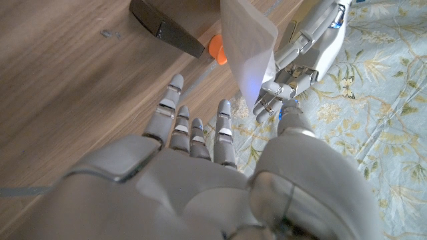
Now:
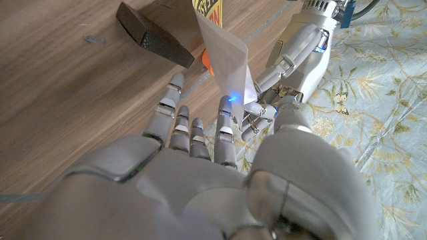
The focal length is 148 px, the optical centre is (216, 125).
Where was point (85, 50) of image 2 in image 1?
[101, 44]
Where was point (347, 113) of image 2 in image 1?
[353, 96]
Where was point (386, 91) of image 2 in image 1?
[394, 72]
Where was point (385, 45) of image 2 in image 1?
[393, 25]
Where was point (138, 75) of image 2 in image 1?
[149, 68]
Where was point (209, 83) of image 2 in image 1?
[215, 74]
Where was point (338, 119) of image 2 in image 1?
[344, 103]
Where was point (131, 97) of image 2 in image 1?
[143, 90]
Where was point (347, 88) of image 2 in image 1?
[353, 71]
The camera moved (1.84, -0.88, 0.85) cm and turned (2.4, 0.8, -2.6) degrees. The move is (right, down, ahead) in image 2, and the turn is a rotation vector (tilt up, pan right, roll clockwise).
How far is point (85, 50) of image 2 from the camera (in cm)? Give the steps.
In image 1: (101, 44)
Lens distortion: small, but non-square pixels can throw off triangulation
Depth by eye ~ 19.4 cm
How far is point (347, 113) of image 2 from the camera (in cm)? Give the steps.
In image 1: (353, 96)
Lens distortion: small
Corrected for the turn = (353, 96) rotated by (-2.4, -0.8, 2.6) degrees = (349, 109)
Shift in y = 109 - 113 = -4 px, too small to triangulate
Depth by eye ~ 56.1 cm
